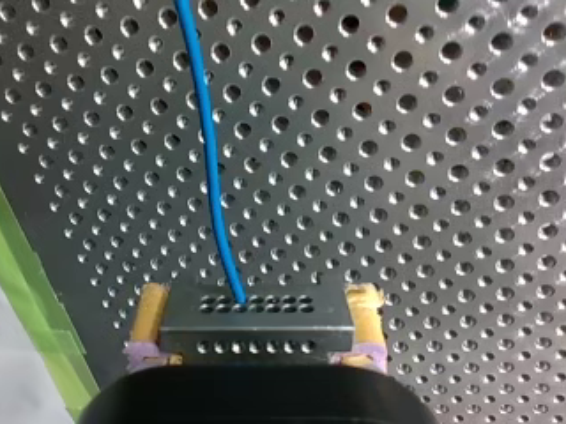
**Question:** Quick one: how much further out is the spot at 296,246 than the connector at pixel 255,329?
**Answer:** It's 20 cm deeper.

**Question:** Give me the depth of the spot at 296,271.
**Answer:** The depth is 32 cm.

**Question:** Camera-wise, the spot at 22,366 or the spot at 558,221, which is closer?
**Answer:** That's the spot at 558,221.

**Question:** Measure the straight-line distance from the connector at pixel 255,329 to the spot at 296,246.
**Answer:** 20 cm

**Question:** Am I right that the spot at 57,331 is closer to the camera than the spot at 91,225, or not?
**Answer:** No.

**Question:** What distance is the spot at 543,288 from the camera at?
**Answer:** Maybe 30 cm.

